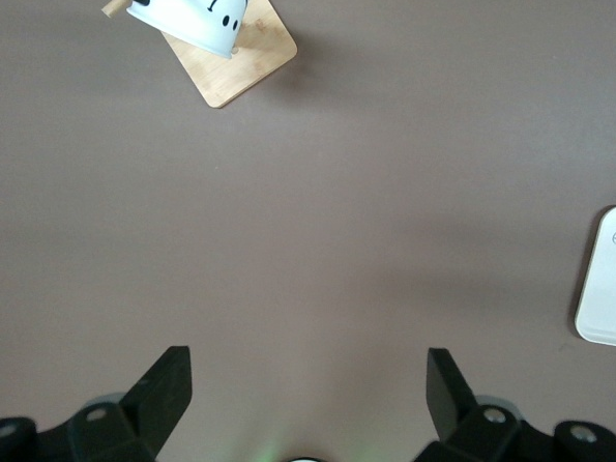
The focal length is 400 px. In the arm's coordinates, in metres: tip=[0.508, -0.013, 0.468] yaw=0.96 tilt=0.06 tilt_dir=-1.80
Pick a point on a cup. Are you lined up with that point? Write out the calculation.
Cup: at (203, 11)
Where the gripper would land: (345, 223)
Error right in the image: about -0.096 m
Error up in the image: about 0.207 m
Image right, in the arm's axes = (cos(yaw), sin(yaw)) = (cos(0.96), sin(0.96)) = (0.574, 0.819)
Image up, in the arm's axes = (-sin(yaw), cos(yaw)) = (-0.819, 0.574)
Move = error right * image right + error up * image up = -0.096 * (0.574, 0.819) + 0.207 * (-0.819, 0.574) = (-0.225, 0.040) m
Target = tip + move = (0.508, -0.013) + (-0.225, 0.040) = (0.283, 0.027) m
Length of the move = sqrt((-0.225)^2 + 0.040^2) = 0.229 m
Lined up (within 0.02 m)? 0.229 >= 0.02, so no
